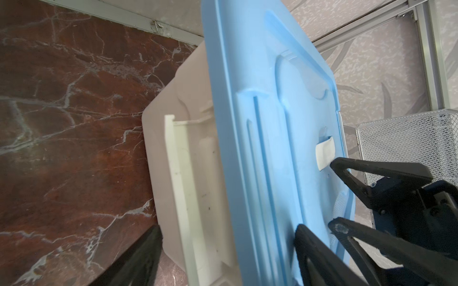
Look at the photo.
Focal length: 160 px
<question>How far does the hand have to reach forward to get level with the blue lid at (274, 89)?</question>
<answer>0.036 m</answer>
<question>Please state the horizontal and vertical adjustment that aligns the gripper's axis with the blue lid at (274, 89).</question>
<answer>right by 0.029 m, up by 0.071 m</answer>
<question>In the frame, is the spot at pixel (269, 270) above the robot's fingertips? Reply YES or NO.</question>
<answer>NO</answer>
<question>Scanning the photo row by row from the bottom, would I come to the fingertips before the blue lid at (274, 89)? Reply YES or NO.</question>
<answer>YES</answer>
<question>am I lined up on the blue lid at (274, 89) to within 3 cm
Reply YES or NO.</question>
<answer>NO</answer>
